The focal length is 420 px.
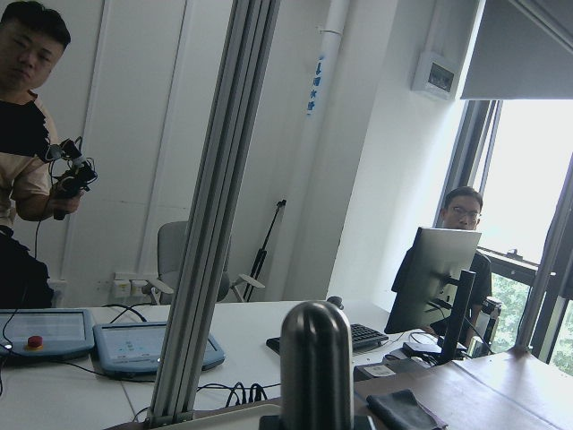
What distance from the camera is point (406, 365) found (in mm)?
1163

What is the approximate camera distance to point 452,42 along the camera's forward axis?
2740 mm

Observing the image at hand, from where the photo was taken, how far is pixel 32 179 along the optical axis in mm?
1521

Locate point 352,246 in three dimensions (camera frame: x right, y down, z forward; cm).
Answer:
(41.4, 18.6, 263.7)

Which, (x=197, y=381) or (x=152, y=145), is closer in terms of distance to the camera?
(x=197, y=381)

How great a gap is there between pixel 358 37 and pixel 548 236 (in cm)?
174.4

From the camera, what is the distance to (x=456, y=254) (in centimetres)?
137.3

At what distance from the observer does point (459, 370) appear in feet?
3.670

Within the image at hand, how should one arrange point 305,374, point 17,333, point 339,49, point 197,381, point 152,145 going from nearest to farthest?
point 305,374 → point 197,381 → point 17,333 → point 152,145 → point 339,49

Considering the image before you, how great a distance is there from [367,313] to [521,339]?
22.47 inches

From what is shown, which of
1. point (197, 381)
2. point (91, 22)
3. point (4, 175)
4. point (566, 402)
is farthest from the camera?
point (91, 22)

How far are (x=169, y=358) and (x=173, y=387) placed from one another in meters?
0.049

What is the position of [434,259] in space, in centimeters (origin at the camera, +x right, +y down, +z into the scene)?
(44.3, 12.6, 124.9)

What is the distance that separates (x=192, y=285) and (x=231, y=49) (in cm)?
34.4

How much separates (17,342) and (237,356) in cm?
52.6

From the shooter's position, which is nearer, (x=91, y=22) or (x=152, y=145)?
(x=91, y=22)

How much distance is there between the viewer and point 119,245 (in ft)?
8.243

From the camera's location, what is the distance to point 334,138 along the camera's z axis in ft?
8.672

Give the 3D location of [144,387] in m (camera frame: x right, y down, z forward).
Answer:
(-0.315, 0.377, 0.922)

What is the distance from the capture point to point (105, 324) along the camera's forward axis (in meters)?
1.096

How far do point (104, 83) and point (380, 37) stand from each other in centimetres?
158.6

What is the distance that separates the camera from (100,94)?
2.263m

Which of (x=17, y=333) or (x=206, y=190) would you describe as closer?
(x=206, y=190)
